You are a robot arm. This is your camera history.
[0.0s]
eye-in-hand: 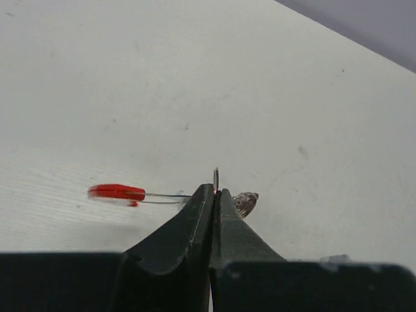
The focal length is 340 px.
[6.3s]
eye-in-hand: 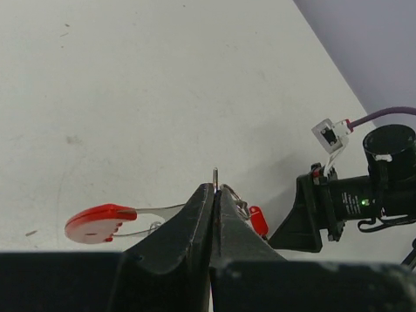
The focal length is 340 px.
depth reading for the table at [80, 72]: 51.7 centimeters
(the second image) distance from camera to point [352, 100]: 77.6 centimeters
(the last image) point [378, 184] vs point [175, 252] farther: Point [378, 184]
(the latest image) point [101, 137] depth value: 49.1 centimeters
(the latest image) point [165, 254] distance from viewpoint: 7.7 centimeters
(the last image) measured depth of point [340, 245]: 59.4 centimeters
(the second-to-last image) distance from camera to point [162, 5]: 51.6 centimeters
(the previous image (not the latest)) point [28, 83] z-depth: 42.2 centimeters
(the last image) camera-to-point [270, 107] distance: 65.4 centimeters
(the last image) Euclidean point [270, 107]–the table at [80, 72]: 34.0 centimeters
